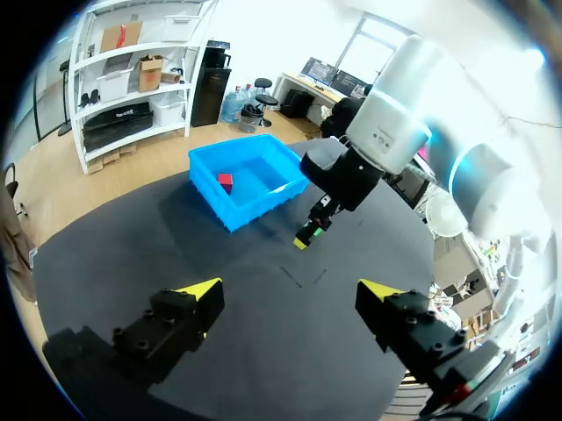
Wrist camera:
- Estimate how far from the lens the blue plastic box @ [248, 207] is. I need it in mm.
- ~280 millimetres
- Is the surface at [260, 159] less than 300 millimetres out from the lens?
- No
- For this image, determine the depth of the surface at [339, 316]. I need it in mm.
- ~286 millimetres
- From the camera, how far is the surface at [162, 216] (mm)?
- ~273 millimetres
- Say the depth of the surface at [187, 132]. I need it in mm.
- ~1481 millimetres
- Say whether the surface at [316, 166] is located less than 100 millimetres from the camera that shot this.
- No
